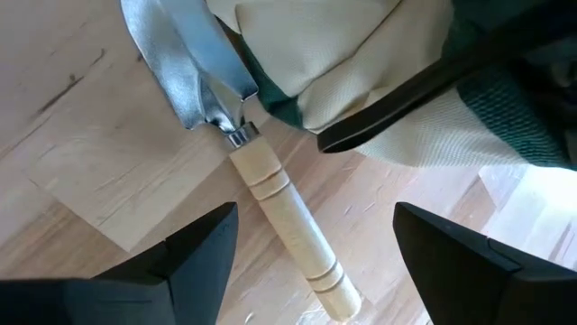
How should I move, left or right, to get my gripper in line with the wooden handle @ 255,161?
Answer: Easy: left.
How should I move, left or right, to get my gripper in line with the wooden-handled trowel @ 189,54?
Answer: Easy: left.
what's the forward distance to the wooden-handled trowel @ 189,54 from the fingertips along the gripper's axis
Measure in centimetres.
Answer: 2.4 cm from the fingertips.
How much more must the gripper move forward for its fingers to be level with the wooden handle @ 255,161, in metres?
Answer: Estimated 0.022 m.
